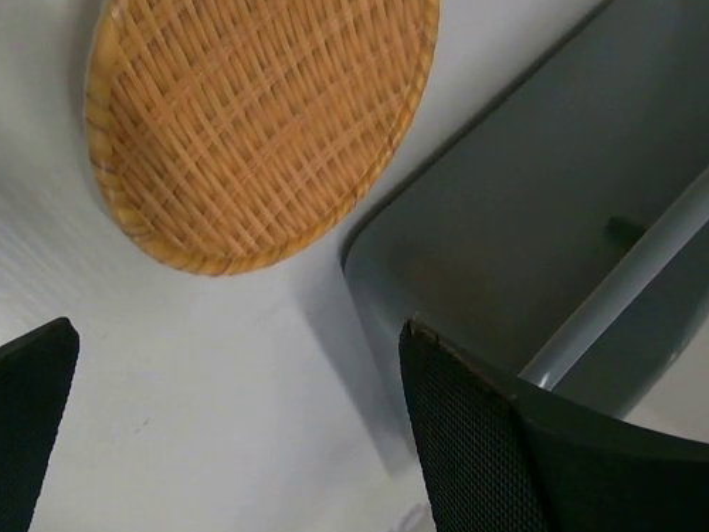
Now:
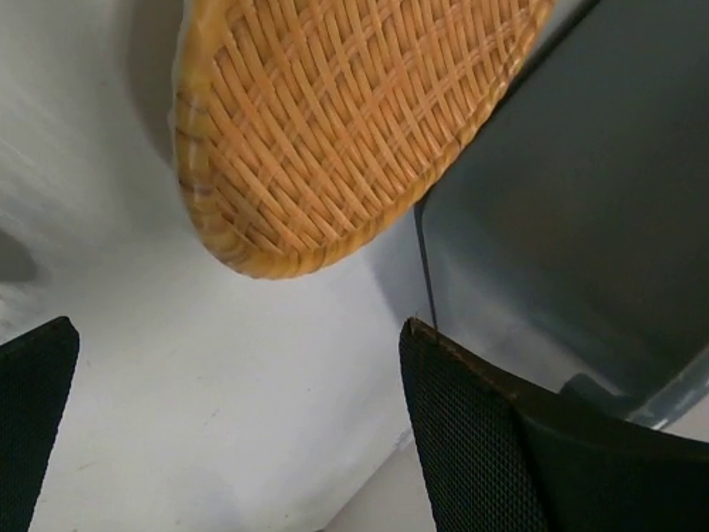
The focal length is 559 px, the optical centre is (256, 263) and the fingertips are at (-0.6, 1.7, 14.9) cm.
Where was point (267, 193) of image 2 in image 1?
[172, 196]
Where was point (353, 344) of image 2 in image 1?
[297, 395]
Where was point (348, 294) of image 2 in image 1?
[281, 336]
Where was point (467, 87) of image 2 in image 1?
[358, 150]
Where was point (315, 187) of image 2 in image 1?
[220, 205]
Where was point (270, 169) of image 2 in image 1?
[174, 177]
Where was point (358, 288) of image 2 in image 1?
[291, 332]
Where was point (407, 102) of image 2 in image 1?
[304, 154]
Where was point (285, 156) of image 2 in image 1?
[189, 171]
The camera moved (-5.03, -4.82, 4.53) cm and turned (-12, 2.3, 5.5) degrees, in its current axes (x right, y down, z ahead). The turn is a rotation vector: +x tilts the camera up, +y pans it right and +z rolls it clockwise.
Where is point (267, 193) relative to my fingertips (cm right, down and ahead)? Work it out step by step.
Match in image 1: (172, 196)
Lens distortion: small
Without the rotation = (172, 196) rotated by (12, -2.3, -5.5) degrees = (132, 82)
Parallax in x = 132 - 267 = -135 px
Pixels from centre = 132 - 256 = -124 px
Depth = (focal length × move right - pixels from centre × move ahead) / parallax = (559 × (-5.03) - (-124) × 4.53) / (-135) = (-2811.77 - (-561.72)) / (-135) = -2250.05 / (-135) = 16.7 cm
Right of the camera = (x - centre x) × depth / focal length = (267 - 256) × 16.7 / 559 = 0.3 cm
Down from the camera = (y - centre y) × depth / focal length = (193 - 263) × 16.7 / 559 = -2.1 cm
Offset = (right, down, depth) - fingertips = (0.3, -2.1, 16.7) - (-0.6, 1.7, 14.9) = (0.9, -3.8, 1.8) cm
Is that point where the fingertips would close? no
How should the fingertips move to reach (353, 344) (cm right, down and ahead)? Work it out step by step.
Match in image 1: (297, 395)
Lens distortion: small
Without the rotation = (297, 395) rotated by (12, -2.3, -5.5) degrees = (280, 272)
Parallax in x = 280 - 353 = -73 px
Pixels from centre = 280 - 256 = 24 px
Depth = (focal length × move right - pixels from centre × move ahead) / parallax = (559 × (-5.03) - 24 × 4.53) / (-73) = (-2811.77 - 108.72) / (-73) = -2920.49 / (-73) = 40.0 cm
Right of the camera = (x - centre x) × depth / focal length = (353 - 256) × 40.0 / 559 = 6.9 cm
Down from the camera = (y - centre y) × depth / focal length = (344 - 263) × 40.0 / 559 = 5.8 cm
Offset = (right, down, depth) - fingertips = (6.9, 5.8, 40.0) - (-0.6, 1.7, 14.9) = (7.5, 4.1, 25.1) cm
Is that point where the fingertips would close? no
